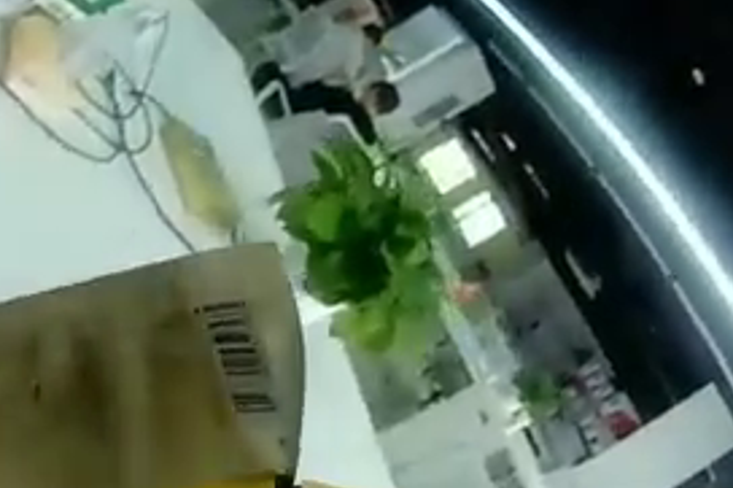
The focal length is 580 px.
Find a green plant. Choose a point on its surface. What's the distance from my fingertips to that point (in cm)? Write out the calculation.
Where the fingertips would meet: at (359, 438), depth ≈ 12.8 cm
Green plant: at (359, 217), depth ≈ 82.3 cm
Ahead = object depth - fingertip depth = 82.3 - 12.8 = 69.5 cm
Right of the fingertips ≈ 5.7 cm
Down from the fingertips ≈ -3.7 cm
Straight-line distance = √(ahead² + right² + down²) = √(69.5² + 5.7² + (-3.7)²) = 69.8 cm
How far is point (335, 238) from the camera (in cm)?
82.2
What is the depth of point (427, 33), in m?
5.34
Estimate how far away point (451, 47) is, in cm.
522.4
